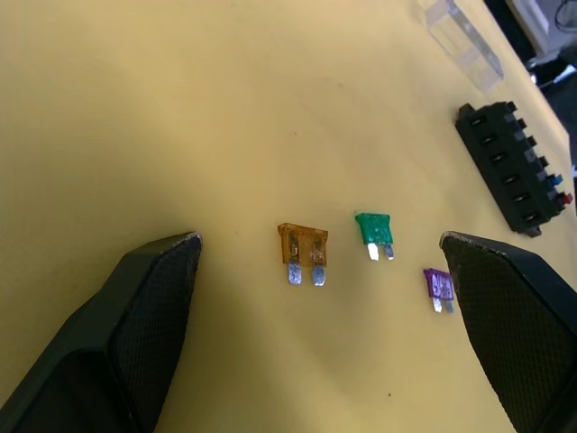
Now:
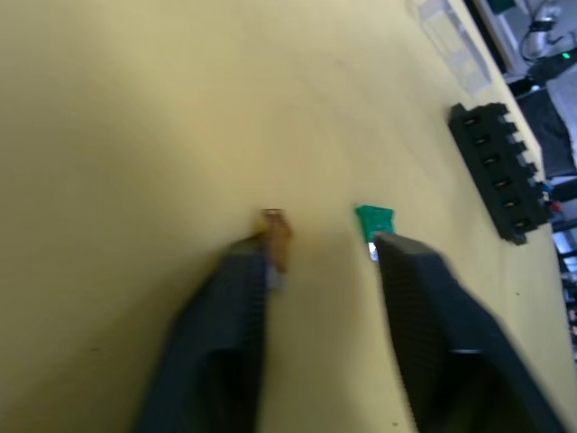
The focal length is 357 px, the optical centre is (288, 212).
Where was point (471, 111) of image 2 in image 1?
[478, 111]
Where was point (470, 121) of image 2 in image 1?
[476, 121]
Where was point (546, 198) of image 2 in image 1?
[558, 192]
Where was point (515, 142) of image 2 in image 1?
[522, 138]
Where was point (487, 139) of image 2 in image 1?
[494, 137]
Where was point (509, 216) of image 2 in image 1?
[519, 210]
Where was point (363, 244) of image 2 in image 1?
[363, 246]
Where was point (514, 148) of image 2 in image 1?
[521, 145]
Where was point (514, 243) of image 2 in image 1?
[527, 235]
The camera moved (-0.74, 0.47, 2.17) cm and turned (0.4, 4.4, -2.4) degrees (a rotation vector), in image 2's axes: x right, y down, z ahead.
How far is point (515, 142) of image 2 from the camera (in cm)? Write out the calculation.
Same point in image 1: (522, 138)
Lens distortion: small
With the camera's turn undone = (522, 138) rotated by (-0.4, -4.4, 2.4) degrees = (487, 153)
Parallax in x = 487 - 515 = -28 px
Pixels from centre = 487 - 288 = 199 px
Depth = (focal length * move right - pixels from centre * move ahead) / parallax = (357 * (-0.74) - 199 * 2.17) / (-28) = (-264.18 - 431.83) / (-28) = -696.01 / (-28) = 24.9 cm
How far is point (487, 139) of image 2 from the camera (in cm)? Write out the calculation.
Same point in image 1: (494, 137)
Lens distortion: small
With the camera's turn undone = (494, 137) rotated by (-0.4, -4.4, 2.4) degrees = (461, 150)
Parallax in x = 461 - 487 = -26 px
Pixels from centre = 461 - 288 = 173 px
Depth = (focal length * move right - pixels from centre * move ahead) / parallax = (357 * (-0.74) - 173 * 2.17) / (-26) = (-264.18 - 375.41) / (-26) = -639.59 / (-26) = 24.6 cm
